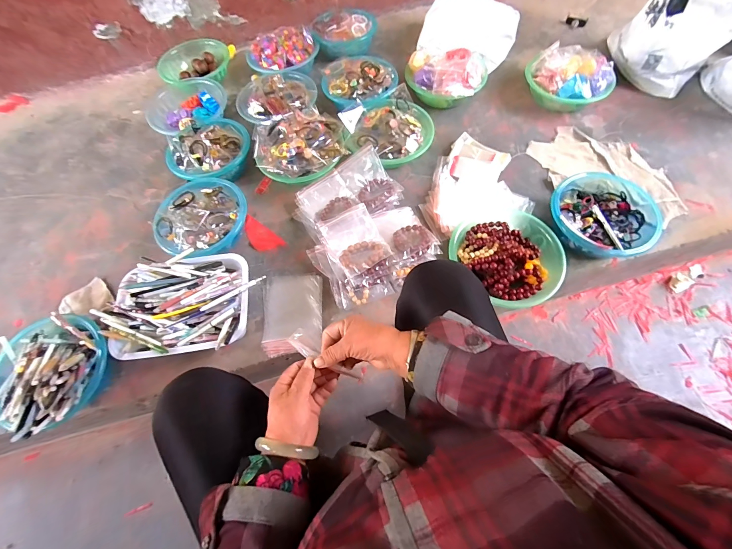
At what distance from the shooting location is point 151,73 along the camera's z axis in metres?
1.180

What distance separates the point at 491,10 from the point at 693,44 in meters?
0.607

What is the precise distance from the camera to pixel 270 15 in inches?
44.62

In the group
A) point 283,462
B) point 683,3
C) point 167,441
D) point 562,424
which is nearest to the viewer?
point 562,424

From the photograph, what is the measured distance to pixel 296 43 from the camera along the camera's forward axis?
1.018 m

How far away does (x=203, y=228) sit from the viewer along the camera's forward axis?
2.429ft

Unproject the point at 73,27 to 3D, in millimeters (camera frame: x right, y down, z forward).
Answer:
(-956, -807, 1035)

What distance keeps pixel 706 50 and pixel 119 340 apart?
67.98 inches

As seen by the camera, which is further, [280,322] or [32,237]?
[32,237]

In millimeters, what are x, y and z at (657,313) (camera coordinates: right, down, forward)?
(799, 107, 870)

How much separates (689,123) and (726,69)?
0.156 meters

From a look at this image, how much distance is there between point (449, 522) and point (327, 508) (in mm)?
155

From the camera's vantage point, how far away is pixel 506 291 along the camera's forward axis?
0.676 metres

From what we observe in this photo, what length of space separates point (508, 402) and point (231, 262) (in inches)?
24.64

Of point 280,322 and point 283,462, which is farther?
point 280,322

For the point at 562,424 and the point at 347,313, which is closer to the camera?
the point at 562,424

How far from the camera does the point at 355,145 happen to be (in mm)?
850

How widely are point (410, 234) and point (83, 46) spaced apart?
4.320ft

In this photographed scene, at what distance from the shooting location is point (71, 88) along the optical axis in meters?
1.162

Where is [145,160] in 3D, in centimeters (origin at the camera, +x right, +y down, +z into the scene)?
(-67.3, -34.8, 96.9)

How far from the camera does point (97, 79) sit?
1.168 meters

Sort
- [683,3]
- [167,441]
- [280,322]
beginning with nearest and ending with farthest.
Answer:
[167,441] < [280,322] < [683,3]

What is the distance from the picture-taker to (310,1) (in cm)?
115.1
